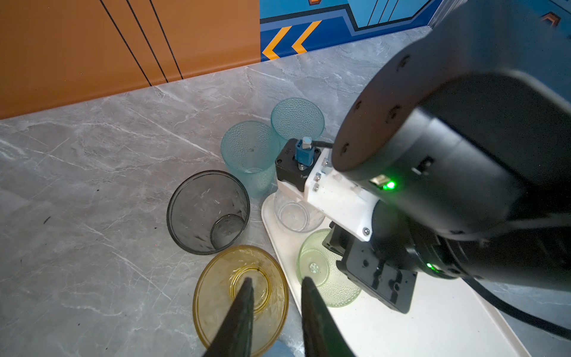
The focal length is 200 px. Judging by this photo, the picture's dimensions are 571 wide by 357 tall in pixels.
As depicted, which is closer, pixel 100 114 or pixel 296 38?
pixel 100 114

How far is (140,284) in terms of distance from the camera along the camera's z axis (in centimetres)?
29.6

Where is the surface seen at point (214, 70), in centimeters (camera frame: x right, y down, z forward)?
(-16.0, -24.3, 50.1)

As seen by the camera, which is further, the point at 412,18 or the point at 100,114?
the point at 412,18

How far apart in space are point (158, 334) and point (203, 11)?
522mm

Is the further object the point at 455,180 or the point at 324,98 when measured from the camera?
the point at 324,98

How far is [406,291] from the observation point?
0.163 m

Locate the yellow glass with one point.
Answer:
(216, 308)

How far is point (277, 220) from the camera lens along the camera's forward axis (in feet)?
1.112

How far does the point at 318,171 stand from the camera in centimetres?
16.1

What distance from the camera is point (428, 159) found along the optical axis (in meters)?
0.068

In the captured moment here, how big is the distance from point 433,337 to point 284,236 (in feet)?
0.826

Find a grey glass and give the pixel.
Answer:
[208,211]

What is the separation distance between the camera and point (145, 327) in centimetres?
27.6

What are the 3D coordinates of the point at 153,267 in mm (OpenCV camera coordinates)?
(-191, 132, 306)

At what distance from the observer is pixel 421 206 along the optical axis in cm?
7.9

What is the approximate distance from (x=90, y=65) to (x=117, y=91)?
0.066 m

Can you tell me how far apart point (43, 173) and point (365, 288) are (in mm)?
531

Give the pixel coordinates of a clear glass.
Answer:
[293, 213]

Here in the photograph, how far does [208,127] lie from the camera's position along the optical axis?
1.365ft
